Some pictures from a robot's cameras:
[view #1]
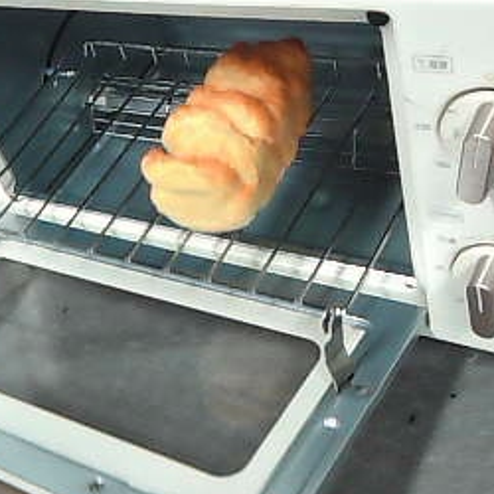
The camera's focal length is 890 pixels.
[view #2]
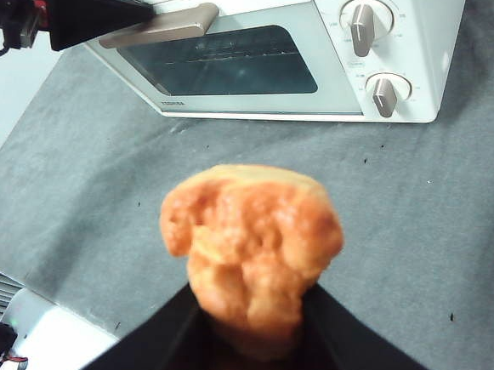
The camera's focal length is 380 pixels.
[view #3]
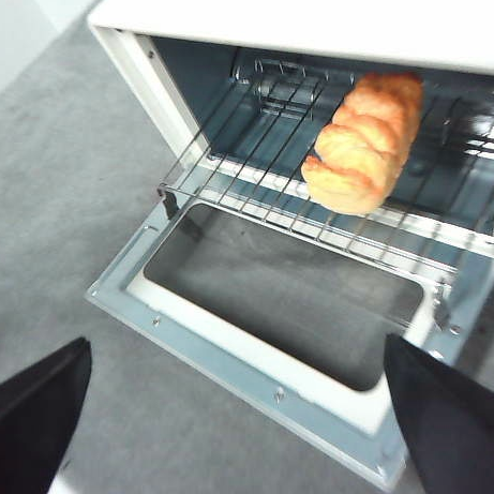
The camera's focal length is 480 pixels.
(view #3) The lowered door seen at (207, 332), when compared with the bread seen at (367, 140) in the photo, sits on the left.
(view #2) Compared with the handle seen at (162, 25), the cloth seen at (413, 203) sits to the right in the photo.
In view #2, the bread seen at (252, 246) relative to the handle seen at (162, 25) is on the right.
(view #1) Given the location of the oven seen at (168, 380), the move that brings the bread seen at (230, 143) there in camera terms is 23 mm left, 112 mm down and 82 mm forward.
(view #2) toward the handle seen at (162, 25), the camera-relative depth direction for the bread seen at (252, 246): farther
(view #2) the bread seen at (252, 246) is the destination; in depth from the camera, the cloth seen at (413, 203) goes closer
